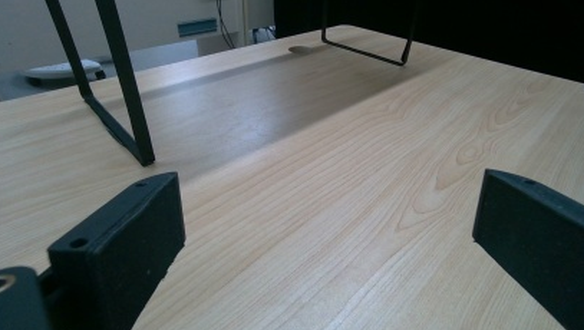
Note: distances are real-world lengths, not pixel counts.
Pixel (411, 223) and pixel (345, 129) are 17.7 centimetres apart.
Pixel (19, 40) is at a depth of 126.7 centimetres.
Between pixel (411, 71) and pixel (345, 129), the nearer to the camera turns out to be pixel (345, 129).
From where the picture was taken, pixel (99, 128) is about 41.9 centimetres away.
As the crow flies, pixel (411, 71) to pixel (144, 40) is 143.8 centimetres.
The distance between the lens and pixel (411, 223) is 28.9 centimetres.
Pixel (488, 280) is at a depth of 24.0 centimetres.
